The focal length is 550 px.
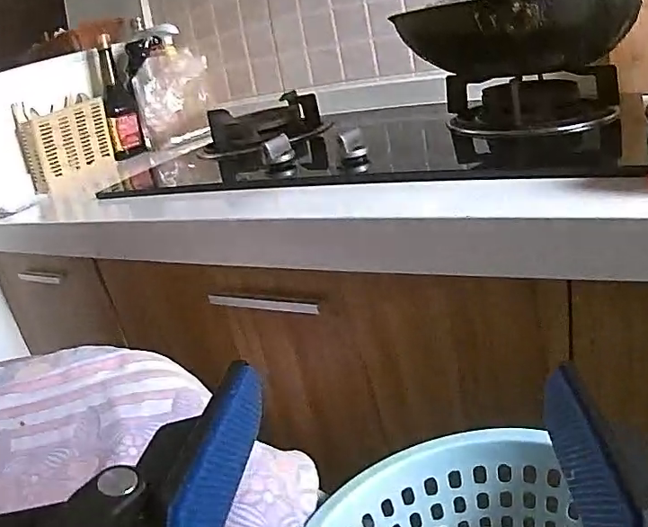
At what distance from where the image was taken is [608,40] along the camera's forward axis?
0.497 m

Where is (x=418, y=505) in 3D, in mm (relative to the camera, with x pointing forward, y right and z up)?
(421, 72, -200)

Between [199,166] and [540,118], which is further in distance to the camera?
[199,166]

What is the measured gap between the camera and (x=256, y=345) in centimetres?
60.9

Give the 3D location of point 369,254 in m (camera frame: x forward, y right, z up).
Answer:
(0.458, 0.038, 0.007)

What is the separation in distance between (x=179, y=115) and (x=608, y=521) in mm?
1178

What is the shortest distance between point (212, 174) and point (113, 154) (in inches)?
19.76

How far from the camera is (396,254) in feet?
1.458

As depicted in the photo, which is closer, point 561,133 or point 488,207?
point 488,207

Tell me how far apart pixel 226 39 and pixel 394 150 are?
2.351 ft

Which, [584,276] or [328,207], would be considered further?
[328,207]

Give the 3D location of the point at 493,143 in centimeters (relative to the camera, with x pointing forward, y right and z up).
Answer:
(55.4, 17.7, 12.6)

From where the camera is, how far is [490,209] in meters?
0.399

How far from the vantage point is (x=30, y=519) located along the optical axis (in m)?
0.074

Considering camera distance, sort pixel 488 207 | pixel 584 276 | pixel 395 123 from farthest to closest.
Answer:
1. pixel 395 123
2. pixel 488 207
3. pixel 584 276

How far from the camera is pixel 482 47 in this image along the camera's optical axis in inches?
20.18

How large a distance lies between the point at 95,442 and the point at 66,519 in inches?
15.66

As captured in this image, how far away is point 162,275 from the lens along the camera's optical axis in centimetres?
63.9

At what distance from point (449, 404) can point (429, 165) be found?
0.230m

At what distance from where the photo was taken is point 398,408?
0.545 meters

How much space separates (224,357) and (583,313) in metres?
0.415

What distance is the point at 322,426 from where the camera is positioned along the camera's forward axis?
619 mm

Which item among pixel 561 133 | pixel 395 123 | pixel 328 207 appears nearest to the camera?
pixel 328 207
